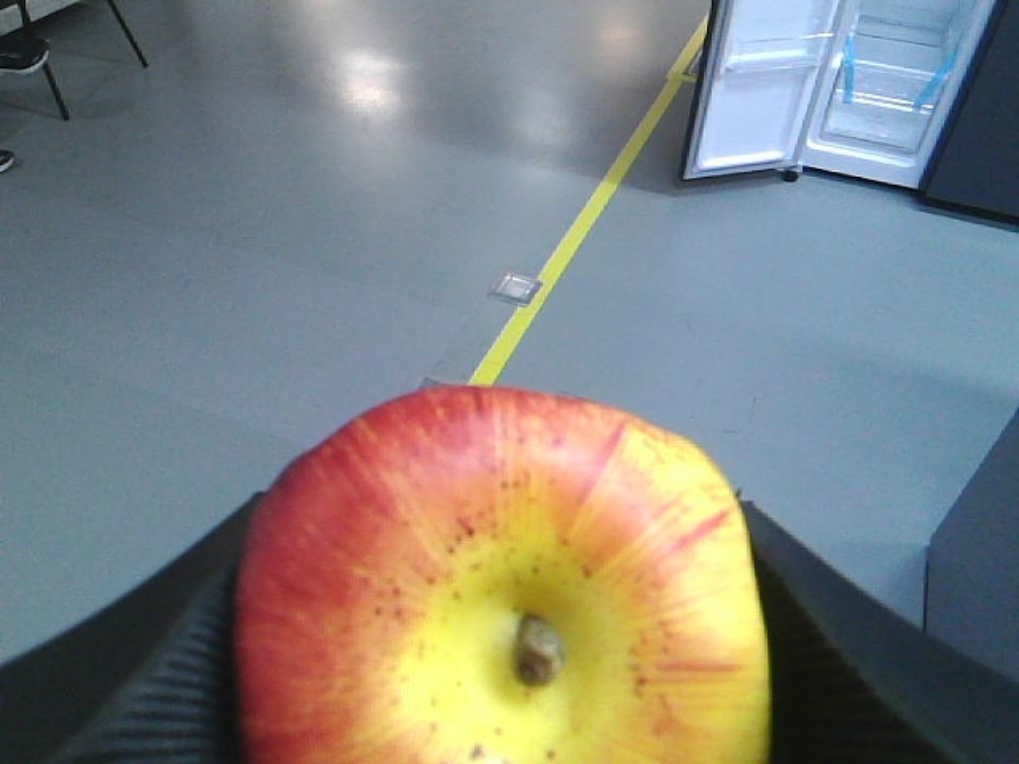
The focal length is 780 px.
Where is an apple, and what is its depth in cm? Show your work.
Location: (497, 573)
Endpoints: (239, 575), (753, 575)
Size in the image = 753 − 239 = 514 px
True size ≈ 6.1 cm
Depth = focal length × true size ÷ size in the image = 780 × 6.1 ÷ 514 = 9.3 cm
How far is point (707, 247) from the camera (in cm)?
219.3
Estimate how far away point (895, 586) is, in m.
1.42
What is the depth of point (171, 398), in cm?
175.5
